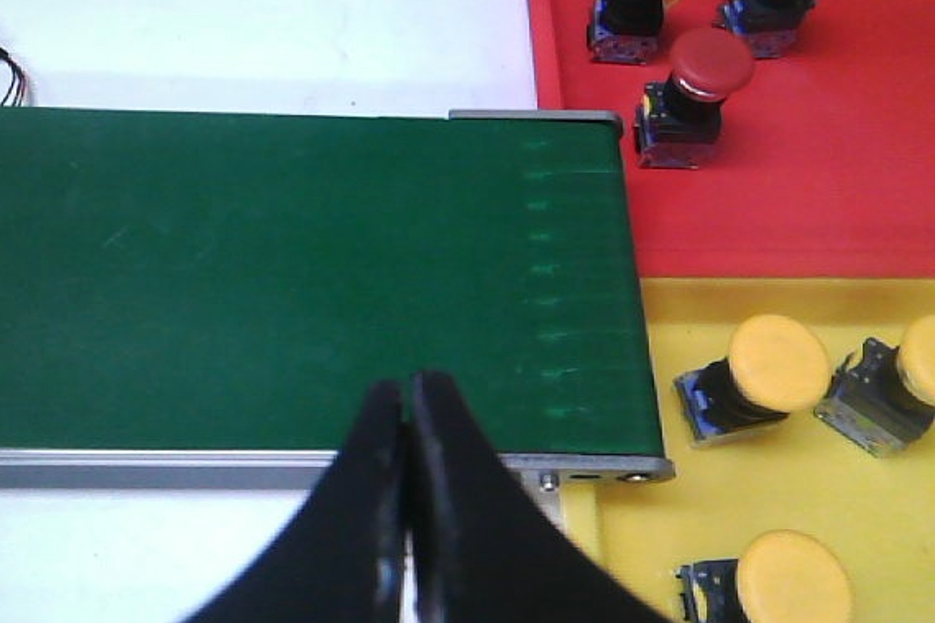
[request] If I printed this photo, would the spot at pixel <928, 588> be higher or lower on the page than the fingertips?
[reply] In the photo, the spot at pixel <928, 588> appears lower than the fingertips.
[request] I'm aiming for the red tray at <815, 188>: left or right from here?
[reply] It's right for the red tray at <815, 188>.
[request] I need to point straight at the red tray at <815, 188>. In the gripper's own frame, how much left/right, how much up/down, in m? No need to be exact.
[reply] In the gripper's own frame, pointing the fingers straight at the red tray at <815, 188> calls for a shift of 0.21 m right and 0.06 m down.
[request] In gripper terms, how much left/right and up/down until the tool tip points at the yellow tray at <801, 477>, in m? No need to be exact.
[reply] The offset is 0.17 m right and 0.16 m down.
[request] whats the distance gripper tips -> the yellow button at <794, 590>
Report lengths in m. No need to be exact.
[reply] About 0.22 m.
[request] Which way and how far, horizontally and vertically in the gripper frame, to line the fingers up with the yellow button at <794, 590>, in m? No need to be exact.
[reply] To center the yellow button at <794, 590> on the tool axis, the gripper moves 0.12 m right and 0.14 m down.
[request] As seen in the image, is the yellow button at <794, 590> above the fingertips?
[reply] No.
